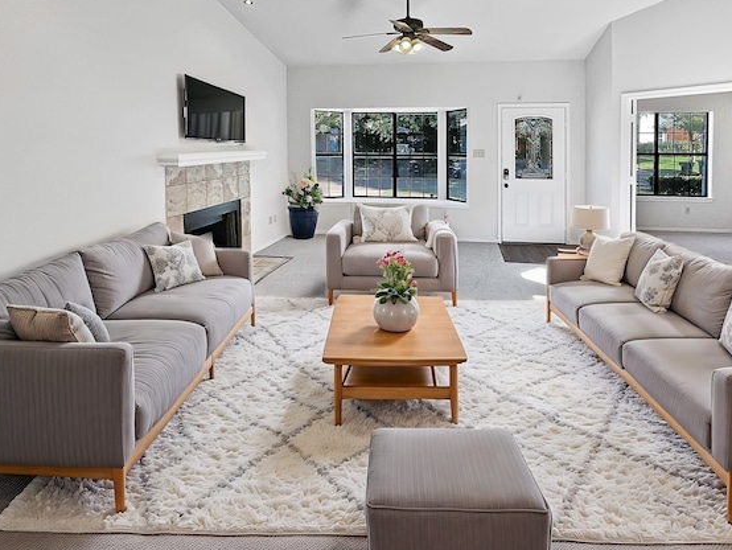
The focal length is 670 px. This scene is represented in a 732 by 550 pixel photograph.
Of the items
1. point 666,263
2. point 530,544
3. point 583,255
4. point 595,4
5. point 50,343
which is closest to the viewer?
point 530,544

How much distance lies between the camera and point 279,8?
7.23 m

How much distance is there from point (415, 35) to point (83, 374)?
428 centimetres

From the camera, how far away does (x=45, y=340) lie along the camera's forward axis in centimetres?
261

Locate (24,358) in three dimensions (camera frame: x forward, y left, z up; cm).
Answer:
(250, 127, -31)

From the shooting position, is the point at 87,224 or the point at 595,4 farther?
the point at 595,4

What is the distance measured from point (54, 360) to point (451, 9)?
5993 mm

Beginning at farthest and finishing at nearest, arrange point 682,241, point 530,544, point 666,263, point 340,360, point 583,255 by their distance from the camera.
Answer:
1. point 682,241
2. point 583,255
3. point 666,263
4. point 340,360
5. point 530,544

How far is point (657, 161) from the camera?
10.9 metres

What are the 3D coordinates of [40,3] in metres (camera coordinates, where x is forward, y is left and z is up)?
(3.71, 1.81, 1.51)

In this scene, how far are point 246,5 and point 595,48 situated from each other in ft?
14.7

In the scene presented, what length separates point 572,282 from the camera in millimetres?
4901

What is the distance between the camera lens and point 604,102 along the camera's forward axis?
314 inches

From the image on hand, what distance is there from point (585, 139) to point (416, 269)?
484 centimetres

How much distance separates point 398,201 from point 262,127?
251 cm

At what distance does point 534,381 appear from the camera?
3851mm

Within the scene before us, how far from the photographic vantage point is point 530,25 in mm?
7731

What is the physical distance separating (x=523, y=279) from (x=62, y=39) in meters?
4.73

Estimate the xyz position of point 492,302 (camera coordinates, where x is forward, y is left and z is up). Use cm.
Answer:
(582, -110, -24)

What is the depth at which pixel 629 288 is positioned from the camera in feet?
14.7

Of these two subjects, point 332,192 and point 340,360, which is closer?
point 340,360

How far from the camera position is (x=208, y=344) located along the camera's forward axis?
147 inches

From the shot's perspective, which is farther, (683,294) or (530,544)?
(683,294)
